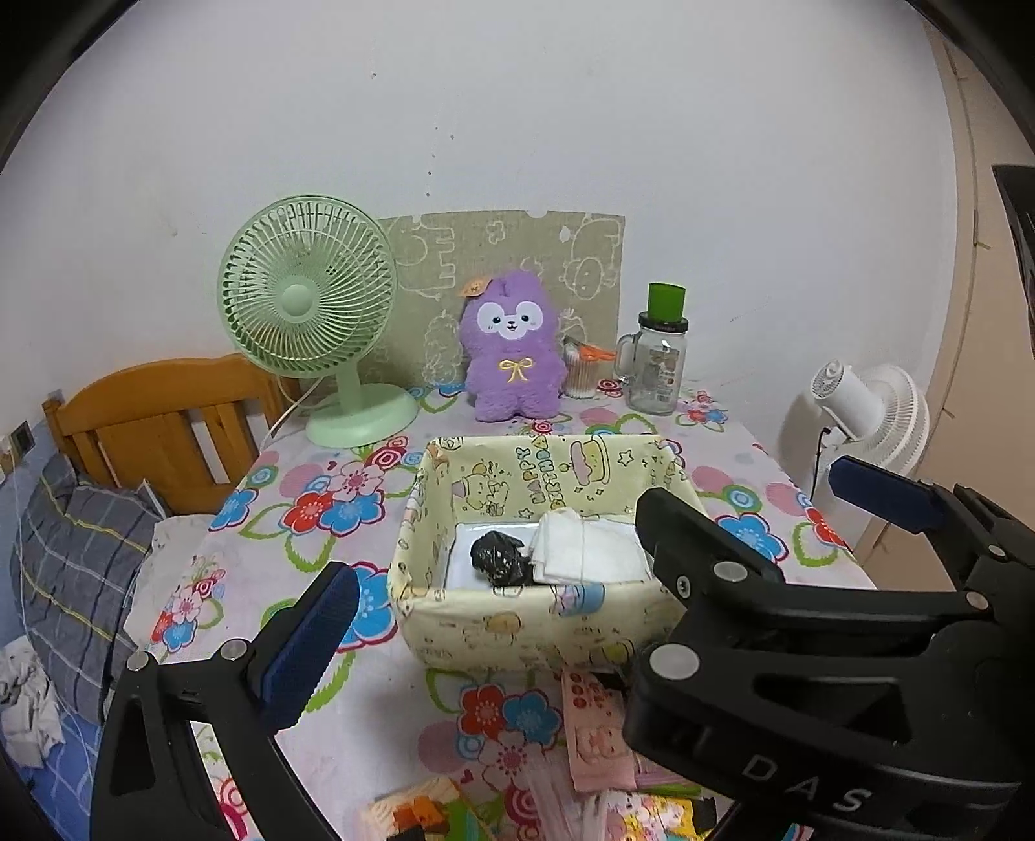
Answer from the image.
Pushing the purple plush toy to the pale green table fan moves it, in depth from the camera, closer
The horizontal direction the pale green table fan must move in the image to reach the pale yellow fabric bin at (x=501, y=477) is right.
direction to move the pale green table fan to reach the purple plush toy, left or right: right
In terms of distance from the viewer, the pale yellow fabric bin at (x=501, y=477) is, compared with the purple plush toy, closer.
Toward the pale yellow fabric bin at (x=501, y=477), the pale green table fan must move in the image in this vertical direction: down.
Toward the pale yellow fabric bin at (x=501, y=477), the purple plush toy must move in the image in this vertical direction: down.
